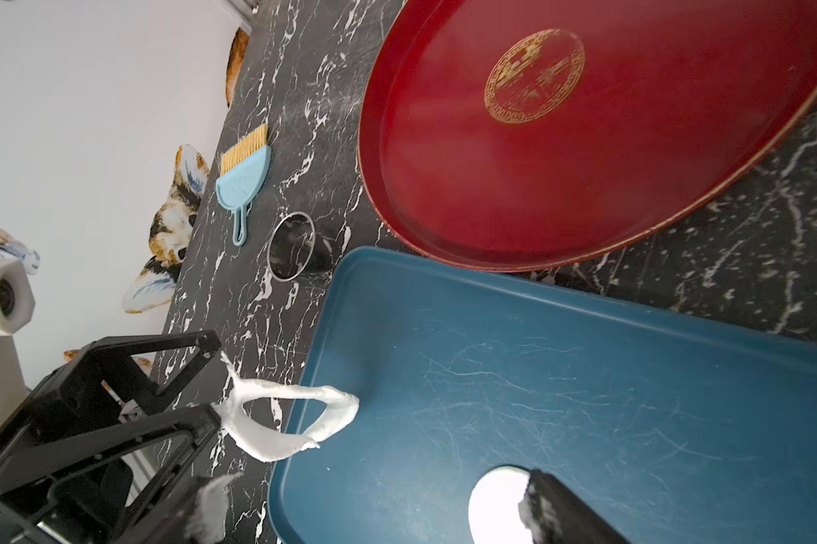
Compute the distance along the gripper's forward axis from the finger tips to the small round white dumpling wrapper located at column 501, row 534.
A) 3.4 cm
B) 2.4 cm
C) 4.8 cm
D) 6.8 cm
D
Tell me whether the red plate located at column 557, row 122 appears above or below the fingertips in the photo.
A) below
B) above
B
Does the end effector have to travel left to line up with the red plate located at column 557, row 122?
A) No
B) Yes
A
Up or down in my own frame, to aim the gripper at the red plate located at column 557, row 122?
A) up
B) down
A
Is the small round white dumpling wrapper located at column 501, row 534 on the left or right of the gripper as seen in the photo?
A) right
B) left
A
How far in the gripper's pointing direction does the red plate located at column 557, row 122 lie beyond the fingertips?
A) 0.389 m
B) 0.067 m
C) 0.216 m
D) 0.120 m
C
